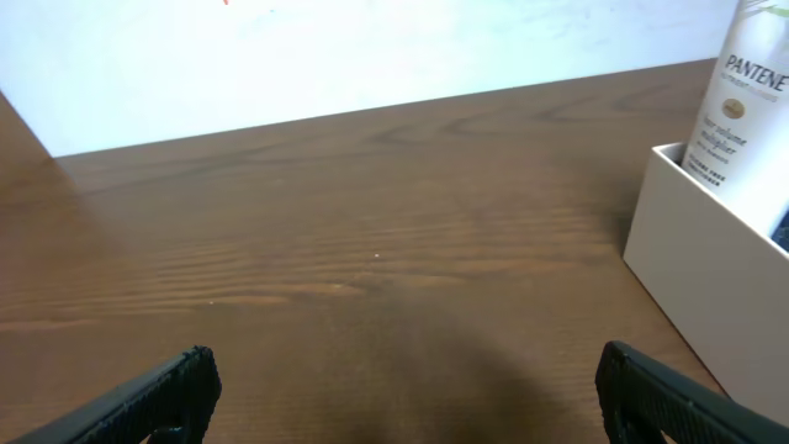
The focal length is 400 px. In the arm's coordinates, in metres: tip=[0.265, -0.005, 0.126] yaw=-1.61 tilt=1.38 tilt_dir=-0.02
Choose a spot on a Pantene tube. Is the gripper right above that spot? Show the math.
Pantene tube: at (740, 104)
Spot straight below the gripper: below the picture
Error right in the picture ≈ 0.157 m
Error up in the picture ≈ 0.121 m
Picture right, in the arm's axes = (cos(yaw), sin(yaw)) = (cos(-1.61), sin(-1.61)) = (-0.039, -0.999)
Picture up, in the arm's axes = (-sin(yaw), cos(yaw)) = (0.999, -0.039)
Move = error right × picture right + error up × picture up = 0.157 × (-0.039, -0.999) + 0.121 × (0.999, -0.039) = (0.115, -0.162) m
New position = tip + move = (0.265, -0.005) + (0.115, -0.162) = (0.380, -0.167) m
Length of the move = √(0.115² + (-0.162)²) = 0.199 m
Lined up (within 0.02 m)? 0.199 ≥ 0.02, so no
